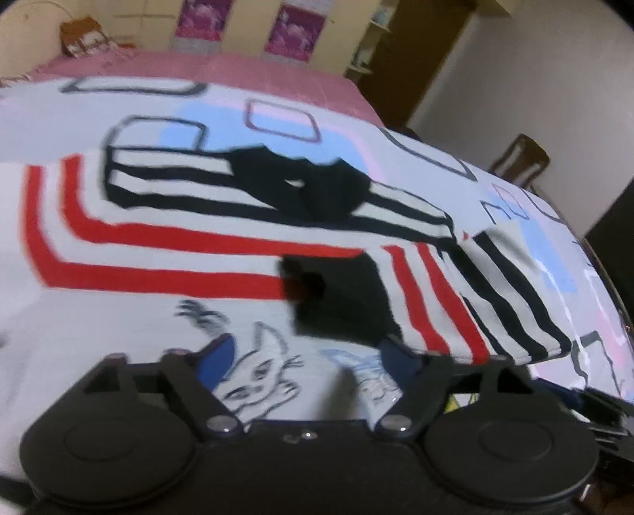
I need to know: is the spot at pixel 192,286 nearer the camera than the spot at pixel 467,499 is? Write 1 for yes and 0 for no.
0

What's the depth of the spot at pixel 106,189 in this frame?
18.7cm

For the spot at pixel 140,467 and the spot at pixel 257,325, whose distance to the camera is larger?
the spot at pixel 257,325

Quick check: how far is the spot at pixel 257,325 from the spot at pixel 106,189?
16.3cm

